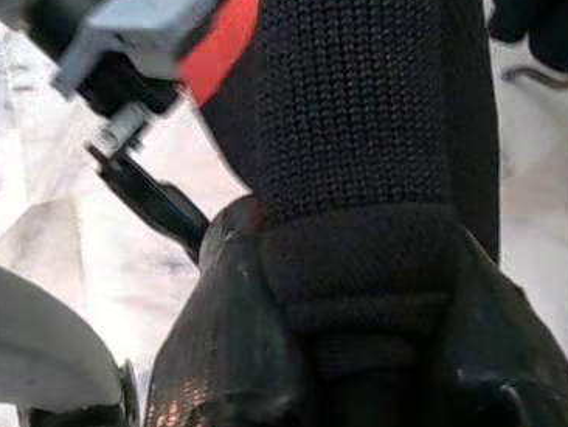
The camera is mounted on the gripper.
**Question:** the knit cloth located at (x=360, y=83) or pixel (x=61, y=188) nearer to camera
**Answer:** knit cloth located at (x=360, y=83)

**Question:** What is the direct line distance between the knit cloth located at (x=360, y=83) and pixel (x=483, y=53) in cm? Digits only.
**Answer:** 4.8

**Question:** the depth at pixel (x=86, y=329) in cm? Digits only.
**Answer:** 47.1

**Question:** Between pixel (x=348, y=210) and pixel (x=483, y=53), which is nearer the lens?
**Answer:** pixel (x=348, y=210)

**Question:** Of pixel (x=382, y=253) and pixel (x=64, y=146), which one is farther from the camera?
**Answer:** pixel (x=64, y=146)

